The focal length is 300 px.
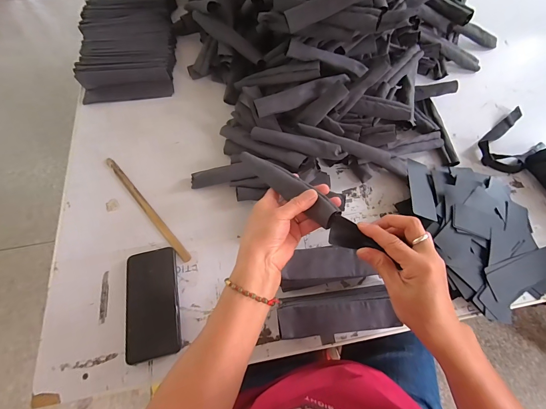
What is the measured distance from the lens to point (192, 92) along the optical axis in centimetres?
67.3

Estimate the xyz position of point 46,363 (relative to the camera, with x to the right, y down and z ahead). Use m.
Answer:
(-0.334, 0.234, 0.481)

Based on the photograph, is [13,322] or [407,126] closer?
[407,126]

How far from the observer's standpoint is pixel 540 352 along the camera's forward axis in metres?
1.110

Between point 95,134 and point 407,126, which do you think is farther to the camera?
point 95,134

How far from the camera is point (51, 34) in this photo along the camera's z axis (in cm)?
185.1

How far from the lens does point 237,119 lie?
1.968 ft

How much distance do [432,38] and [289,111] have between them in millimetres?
389

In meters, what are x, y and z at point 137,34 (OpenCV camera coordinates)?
(-0.301, -0.385, 0.673)

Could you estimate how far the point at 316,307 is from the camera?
44.7 cm

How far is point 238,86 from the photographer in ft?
1.999

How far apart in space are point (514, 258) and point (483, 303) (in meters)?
0.105

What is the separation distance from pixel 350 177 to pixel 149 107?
46.4 cm

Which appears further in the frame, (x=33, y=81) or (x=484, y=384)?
(x=33, y=81)

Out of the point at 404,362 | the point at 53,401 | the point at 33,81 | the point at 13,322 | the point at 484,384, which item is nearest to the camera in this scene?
the point at 484,384

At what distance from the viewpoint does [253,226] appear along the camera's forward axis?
0.367 m

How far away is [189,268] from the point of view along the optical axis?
20.75 inches

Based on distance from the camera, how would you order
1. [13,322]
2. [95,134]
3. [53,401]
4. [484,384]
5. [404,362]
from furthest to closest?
[13,322], [95,134], [404,362], [53,401], [484,384]

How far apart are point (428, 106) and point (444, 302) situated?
0.481m

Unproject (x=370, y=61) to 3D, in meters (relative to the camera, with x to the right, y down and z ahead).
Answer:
(0.202, -0.297, 0.585)

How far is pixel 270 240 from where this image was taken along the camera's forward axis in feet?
1.164

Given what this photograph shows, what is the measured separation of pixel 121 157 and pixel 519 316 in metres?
1.513

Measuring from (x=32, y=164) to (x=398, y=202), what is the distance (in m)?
1.740
